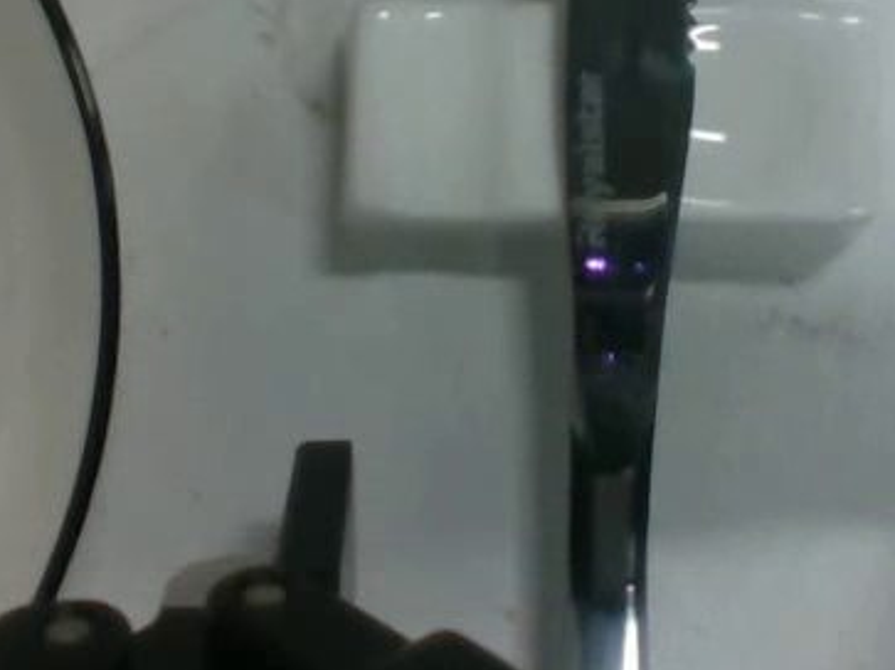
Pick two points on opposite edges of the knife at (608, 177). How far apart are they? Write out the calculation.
Real span ~ 1.5 cm
Opposite edges: (568, 177), (681, 177)
Span in pixels = 681 - 568 = 113 px
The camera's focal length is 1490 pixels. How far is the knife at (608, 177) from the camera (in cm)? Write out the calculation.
Depth = focal length * real span / span in pixels = 1490 * 1.5 / 113 = 19.8 cm
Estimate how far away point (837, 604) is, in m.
0.203
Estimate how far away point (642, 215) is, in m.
0.193
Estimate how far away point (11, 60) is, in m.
0.195
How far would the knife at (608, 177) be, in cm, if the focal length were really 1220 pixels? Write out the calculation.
Depth = focal length * real span / span in pixels = 1220 * 1.5 / 113 = 16.2 cm
